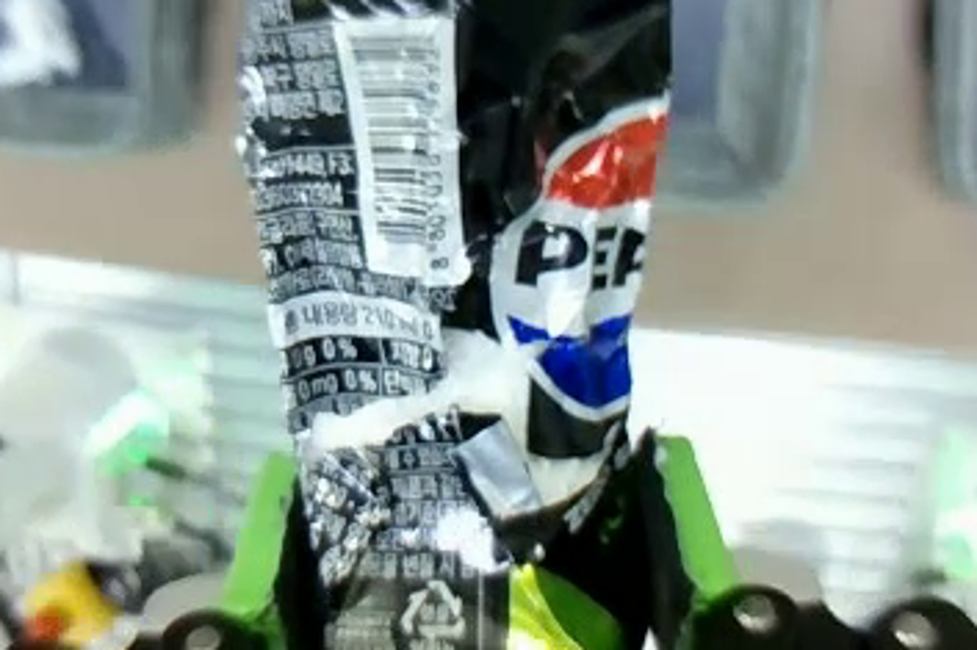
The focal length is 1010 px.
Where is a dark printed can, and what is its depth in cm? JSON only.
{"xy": [460, 51], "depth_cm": 10.8}
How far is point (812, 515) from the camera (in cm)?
75.2
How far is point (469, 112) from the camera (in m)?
0.110
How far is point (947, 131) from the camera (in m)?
0.476
